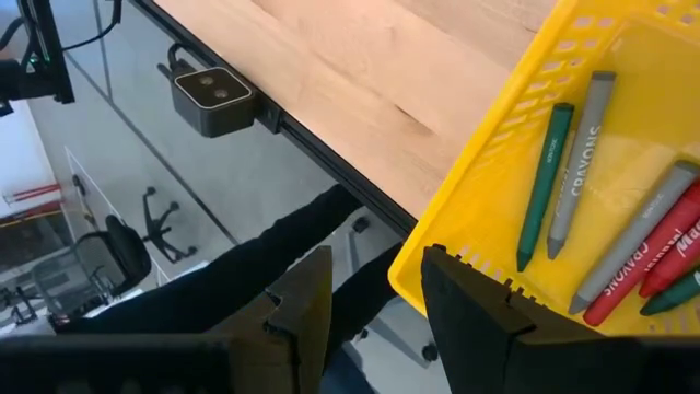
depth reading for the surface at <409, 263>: 0.2 meters
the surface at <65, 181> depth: 4.8 meters
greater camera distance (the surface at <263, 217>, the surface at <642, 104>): the surface at <263, 217>
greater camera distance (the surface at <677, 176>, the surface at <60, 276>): the surface at <60, 276>
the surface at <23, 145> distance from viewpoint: 4.4 meters
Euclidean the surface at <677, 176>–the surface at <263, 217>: 1.9 meters
